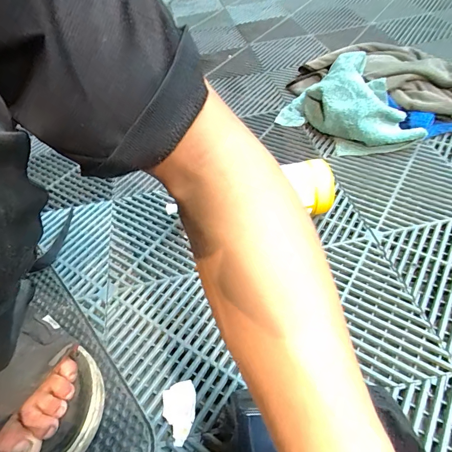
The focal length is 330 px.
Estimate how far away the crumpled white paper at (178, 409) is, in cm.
36.0
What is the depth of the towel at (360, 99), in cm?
64.0
